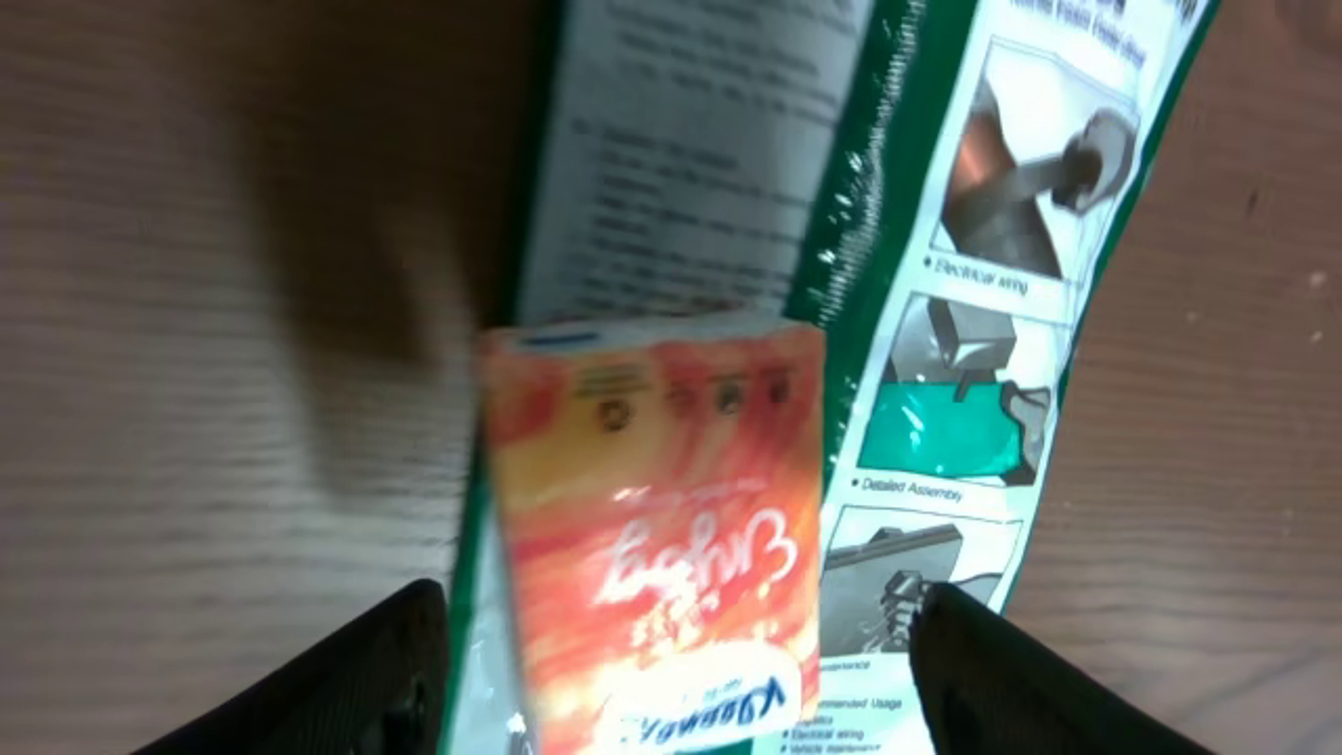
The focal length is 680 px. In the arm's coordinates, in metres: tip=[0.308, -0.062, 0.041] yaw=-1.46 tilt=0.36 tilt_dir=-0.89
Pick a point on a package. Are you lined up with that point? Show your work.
Package: pixel (980, 108)
Spot straight below the gripper: (652, 590)
Gap right in the image: about 0.072 m
Gap up in the image: about 0.074 m
Image right, in the arm's axes = (cos(yaw), sin(yaw)) = (cos(-1.46), sin(-1.46)) = (0.111, -0.994)
Image up, in the arm's axes = (-sin(yaw), cos(yaw)) = (0.994, 0.111)
Move = gap right * image right + gap up * image up = 0.072 * (0.111, -0.994) + 0.074 * (0.994, 0.111) = (0.082, -0.063) m
Target = tip + move = (0.308, -0.062) + (0.082, -0.063) = (0.390, -0.125) m
Length of the move = sqrt(0.082^2 + (-0.063)^2) = 0.103 m
Lined up (within 0.02 m)? 0.103 >= 0.02, so no
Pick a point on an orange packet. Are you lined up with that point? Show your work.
Orange packet: pixel (655, 412)
Spot straight below the gripper: (652, 590)
Gap right in the image: about 0.001 m
Gap up in the image: about 0.028 m
Image right, in the arm's axes = (cos(yaw), sin(yaw)) = (cos(-1.46), sin(-1.46)) = (0.111, -0.994)
Image up, in the arm's axes = (-sin(yaw), cos(yaw)) = (0.994, 0.111)
Move = gap right * image right + gap up * image up = 0.001 * (0.111, -0.994) + 0.028 * (0.994, 0.111) = (0.028, 0.002) m
Target = tip + move = (0.308, -0.062) + (0.028, 0.002) = (0.336, -0.060) m
Length of the move = sqrt(0.028^2 + 0.002^2) = 0.028 m
Lined up (within 0.02 m)? 0.028 >= 0.02, so no
